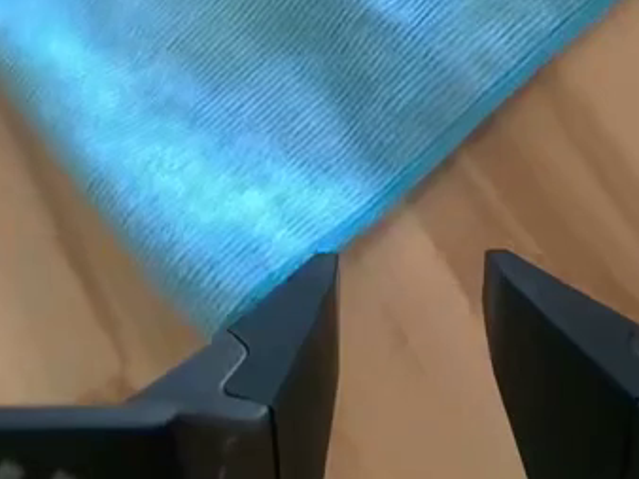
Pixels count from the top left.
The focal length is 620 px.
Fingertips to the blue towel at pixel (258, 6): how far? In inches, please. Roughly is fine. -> Something like 4 inches.
